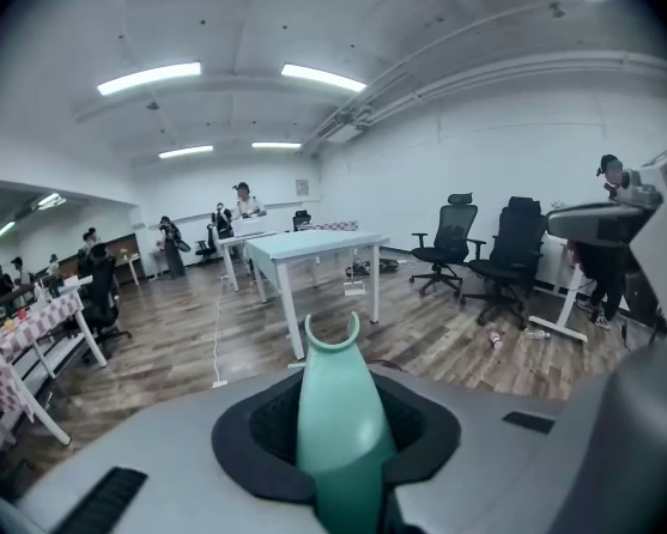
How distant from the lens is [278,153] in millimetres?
5017

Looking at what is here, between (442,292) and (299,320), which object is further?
(442,292)

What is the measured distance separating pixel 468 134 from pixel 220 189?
5.742m

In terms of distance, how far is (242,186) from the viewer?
8.733 feet

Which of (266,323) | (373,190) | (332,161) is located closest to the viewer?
(266,323)

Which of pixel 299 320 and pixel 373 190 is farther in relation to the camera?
pixel 373 190

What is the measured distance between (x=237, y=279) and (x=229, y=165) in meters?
3.653

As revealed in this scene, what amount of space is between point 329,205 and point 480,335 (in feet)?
17.935

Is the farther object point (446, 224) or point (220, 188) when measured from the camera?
point (220, 188)

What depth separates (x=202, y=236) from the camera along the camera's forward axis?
4498 mm

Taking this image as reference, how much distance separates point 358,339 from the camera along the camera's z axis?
4.299 feet

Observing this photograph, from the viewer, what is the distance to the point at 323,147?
208.87 inches

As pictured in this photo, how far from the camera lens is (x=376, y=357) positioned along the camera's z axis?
3.622ft

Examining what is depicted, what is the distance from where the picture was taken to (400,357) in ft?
3.535

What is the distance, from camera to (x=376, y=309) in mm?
1461

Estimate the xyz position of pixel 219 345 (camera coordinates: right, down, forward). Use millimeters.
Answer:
(-972, 662, 1298)

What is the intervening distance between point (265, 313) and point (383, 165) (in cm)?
373.1

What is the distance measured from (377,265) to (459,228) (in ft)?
4.337

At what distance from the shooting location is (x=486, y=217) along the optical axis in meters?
2.167

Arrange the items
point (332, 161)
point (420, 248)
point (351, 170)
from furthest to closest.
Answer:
point (332, 161)
point (351, 170)
point (420, 248)

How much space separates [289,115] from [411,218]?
367.7 cm

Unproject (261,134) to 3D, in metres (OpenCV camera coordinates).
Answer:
(-1.822, -3.424, 3.879)

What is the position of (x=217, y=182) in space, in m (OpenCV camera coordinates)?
(-3.245, -2.414, 4.307)
